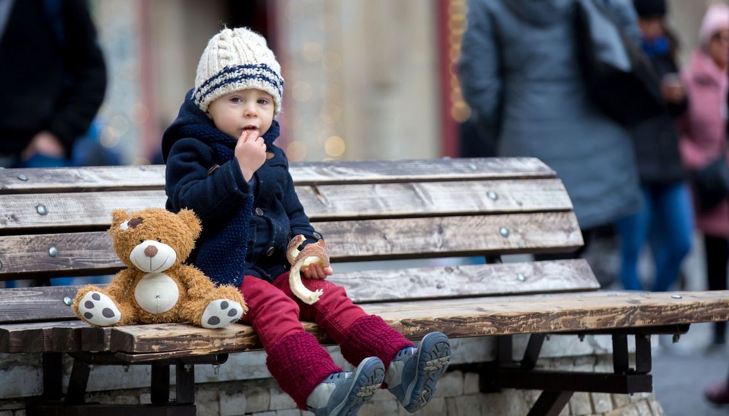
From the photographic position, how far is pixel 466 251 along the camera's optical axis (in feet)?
26.4

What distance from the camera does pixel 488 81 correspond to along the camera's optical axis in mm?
11105

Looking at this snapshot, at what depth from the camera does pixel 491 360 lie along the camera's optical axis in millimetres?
8134

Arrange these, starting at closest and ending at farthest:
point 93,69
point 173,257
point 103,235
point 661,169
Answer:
point 173,257 < point 103,235 < point 93,69 < point 661,169

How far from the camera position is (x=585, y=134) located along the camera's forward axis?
10.9 metres

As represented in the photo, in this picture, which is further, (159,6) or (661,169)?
(159,6)

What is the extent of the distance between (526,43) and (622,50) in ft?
1.66

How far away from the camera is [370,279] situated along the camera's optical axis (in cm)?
761

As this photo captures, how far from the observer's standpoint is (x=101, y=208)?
7032 mm

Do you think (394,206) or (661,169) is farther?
(661,169)

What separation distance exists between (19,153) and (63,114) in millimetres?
285

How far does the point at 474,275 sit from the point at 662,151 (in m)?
5.63

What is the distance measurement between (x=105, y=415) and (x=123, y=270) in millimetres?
401

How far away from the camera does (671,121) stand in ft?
44.6

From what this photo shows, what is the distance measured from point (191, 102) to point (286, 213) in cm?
42

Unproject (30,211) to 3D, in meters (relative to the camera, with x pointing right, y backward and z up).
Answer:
(-0.89, -6.80, -0.01)

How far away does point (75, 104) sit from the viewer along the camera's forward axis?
10.4 meters

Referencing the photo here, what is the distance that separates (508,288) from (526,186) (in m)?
0.54

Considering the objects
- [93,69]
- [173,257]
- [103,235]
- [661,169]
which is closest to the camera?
[173,257]

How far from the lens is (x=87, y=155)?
1620cm

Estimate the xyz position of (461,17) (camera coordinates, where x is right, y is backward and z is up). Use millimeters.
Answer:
(865, -22850, 1701)

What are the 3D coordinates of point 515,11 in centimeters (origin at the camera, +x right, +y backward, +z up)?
(65, -1094, 84)

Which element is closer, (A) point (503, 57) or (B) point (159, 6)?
(A) point (503, 57)
